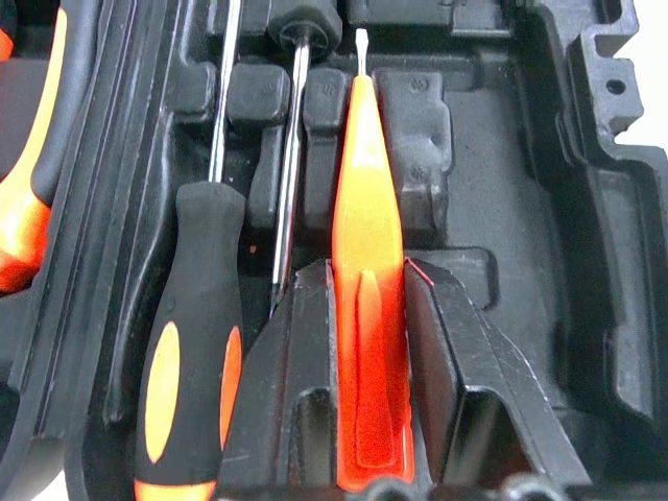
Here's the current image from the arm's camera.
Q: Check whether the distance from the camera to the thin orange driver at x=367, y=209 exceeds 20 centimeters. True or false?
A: False
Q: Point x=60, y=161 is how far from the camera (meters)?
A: 0.105
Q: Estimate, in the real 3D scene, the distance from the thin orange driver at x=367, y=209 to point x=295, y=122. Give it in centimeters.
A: 3.6
